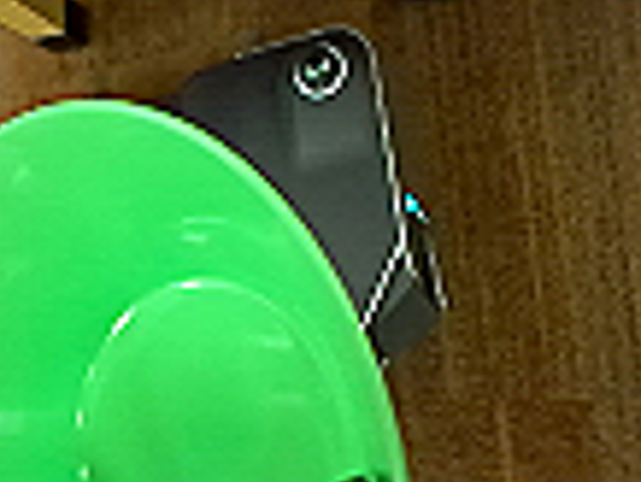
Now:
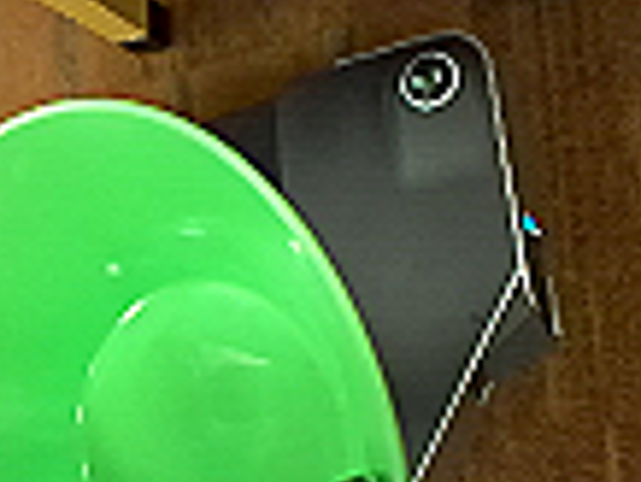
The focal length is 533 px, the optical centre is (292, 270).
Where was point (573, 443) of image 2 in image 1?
[469, 418]
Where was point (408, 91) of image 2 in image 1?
[302, 81]
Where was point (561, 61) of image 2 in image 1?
[450, 65]
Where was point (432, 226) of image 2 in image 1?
[321, 207]
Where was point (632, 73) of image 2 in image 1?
[511, 77]
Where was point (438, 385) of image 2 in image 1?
hidden
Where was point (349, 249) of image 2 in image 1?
hidden
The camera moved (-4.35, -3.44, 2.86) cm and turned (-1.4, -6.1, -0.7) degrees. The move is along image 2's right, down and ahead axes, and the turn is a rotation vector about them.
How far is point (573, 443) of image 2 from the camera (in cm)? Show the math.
Match in image 1: (469, 418)
Lens distortion: small
Without the rotation = (469, 418) rotated by (1.4, 6.1, 0.7) degrees = (531, 413)
Shift in x = 531 - 573 = -42 px
Pixels from centre = 531 - 292 = 239 px
Depth = (focal length × move right - pixels from centre × move ahead) / shift = (533 × (-4.35) - 239 × 2.86) / (-42) = (-2318.55 - 683.54) / (-42) = -3002.09 / (-42) = 71.5 cm
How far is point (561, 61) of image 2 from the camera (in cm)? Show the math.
Match in image 1: (450, 65)
Lens distortion: small
Without the rotation = (450, 65) rotated by (1.4, 6.1, 0.7) degrees = (519, 44)
Shift in x = 519 - 561 = -42 px
Pixels from centre = 519 - 292 = 227 px
Depth = (focal length × move right - pixels from centre × move ahead) / shift = (533 × (-4.35) - 227 × 2.86) / (-42) = (-2318.55 - 649.22) / (-42) = -2967.77 / (-42) = 70.7 cm
